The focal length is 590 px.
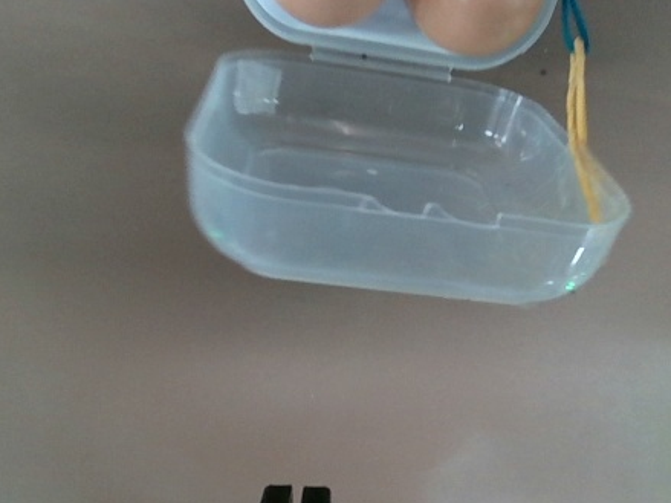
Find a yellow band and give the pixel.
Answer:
(583, 124)

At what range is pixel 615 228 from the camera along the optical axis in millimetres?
131

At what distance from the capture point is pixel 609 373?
1.177ft

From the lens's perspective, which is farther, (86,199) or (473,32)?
(86,199)

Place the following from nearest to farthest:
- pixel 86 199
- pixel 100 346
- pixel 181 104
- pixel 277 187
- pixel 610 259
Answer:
pixel 277 187, pixel 181 104, pixel 86 199, pixel 610 259, pixel 100 346

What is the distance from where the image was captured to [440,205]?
0.194 meters

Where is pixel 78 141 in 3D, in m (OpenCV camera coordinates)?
(-0.109, -0.046, 0.255)

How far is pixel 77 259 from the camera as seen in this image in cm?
29.2

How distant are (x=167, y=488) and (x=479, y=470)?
228mm

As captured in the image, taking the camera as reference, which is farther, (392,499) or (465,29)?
(392,499)

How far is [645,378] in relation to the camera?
0.363 metres

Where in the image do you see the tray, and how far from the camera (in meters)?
(300, 26), 0.191 meters

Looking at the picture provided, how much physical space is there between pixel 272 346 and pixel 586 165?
217 mm

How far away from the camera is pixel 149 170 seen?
0.264 m

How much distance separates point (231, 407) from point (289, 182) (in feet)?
0.718

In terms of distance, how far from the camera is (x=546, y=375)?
35.8 centimetres

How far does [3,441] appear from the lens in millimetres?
379

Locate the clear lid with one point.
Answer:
(392, 201)

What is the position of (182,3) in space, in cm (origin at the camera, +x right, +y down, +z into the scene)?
(-5.6, -9.0, 22.4)

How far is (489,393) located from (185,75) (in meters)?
0.256
